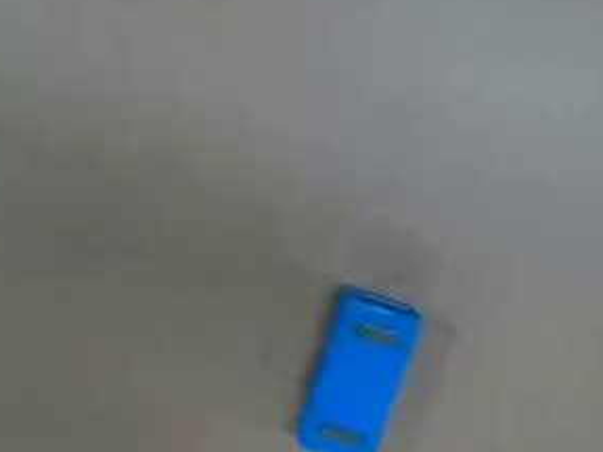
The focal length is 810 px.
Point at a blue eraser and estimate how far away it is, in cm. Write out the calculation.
Pixel: (375, 329)
Opposite edges: (318, 364), (399, 391)
Size in the image = √((399 − 318)² + (391 − 364)²) = 85 px
Actual size ≈ 5.6 cm
Distance = focal length × actual size / size in the image = 810 × 5.6 / 85 = 53.4 cm
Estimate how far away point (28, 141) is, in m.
0.534
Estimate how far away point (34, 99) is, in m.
0.529
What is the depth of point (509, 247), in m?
0.542
